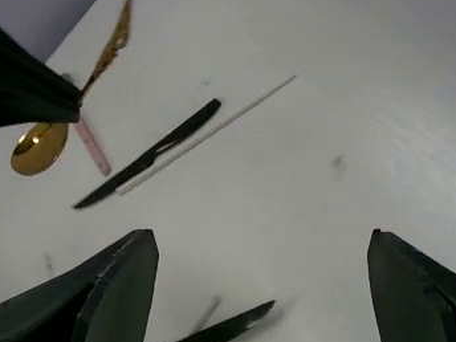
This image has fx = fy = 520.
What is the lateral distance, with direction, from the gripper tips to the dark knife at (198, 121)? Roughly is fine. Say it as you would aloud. Left: seven centimetres.
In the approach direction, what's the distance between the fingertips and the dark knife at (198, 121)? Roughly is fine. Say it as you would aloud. Thirty-two centimetres.
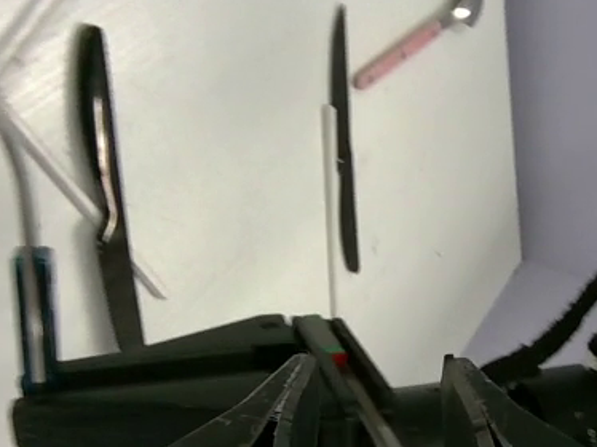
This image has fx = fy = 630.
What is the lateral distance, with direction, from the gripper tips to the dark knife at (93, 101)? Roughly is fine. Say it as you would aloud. Left: fourteen centimetres.
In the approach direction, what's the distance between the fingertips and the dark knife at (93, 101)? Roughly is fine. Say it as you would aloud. Eighteen centimetres.
